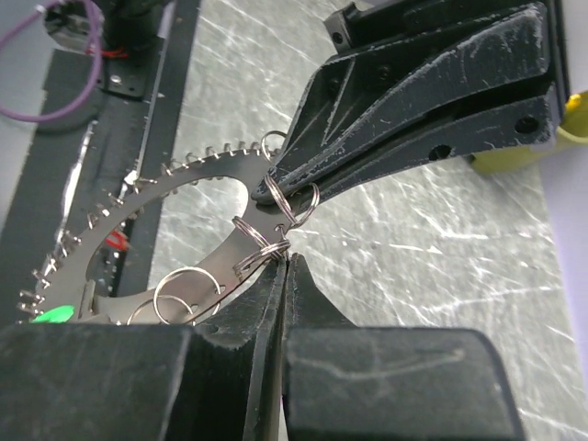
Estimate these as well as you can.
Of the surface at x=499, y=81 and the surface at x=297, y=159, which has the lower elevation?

The surface at x=297, y=159

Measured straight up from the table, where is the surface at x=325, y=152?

33.3cm

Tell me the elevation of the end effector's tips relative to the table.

31.6cm

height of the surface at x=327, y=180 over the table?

32.5cm

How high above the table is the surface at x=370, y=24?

34.6cm

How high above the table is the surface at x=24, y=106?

0.0cm

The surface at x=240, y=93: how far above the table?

0.0cm

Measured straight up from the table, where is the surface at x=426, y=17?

37.3cm

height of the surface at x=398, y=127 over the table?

35.2cm

